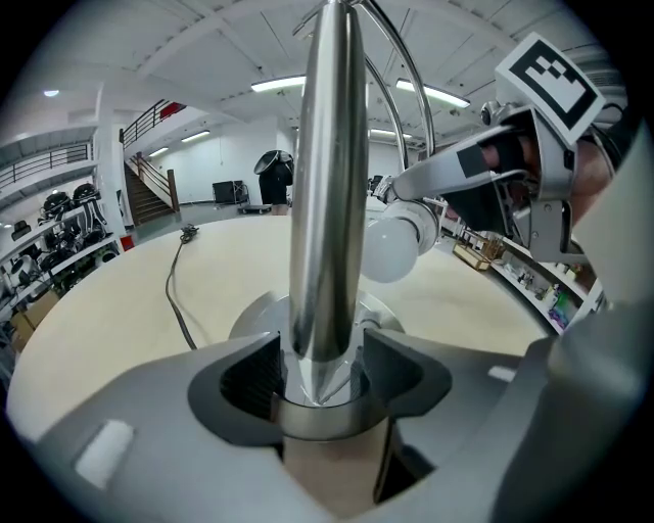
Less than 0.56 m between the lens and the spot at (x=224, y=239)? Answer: yes
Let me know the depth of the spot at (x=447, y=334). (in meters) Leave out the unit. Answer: 0.140
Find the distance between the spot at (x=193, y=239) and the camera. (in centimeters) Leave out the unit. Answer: 36.4
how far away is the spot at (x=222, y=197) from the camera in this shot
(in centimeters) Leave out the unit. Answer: 382.4
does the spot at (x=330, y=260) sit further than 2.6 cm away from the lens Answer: yes
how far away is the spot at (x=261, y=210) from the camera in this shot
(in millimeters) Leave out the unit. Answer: 4112
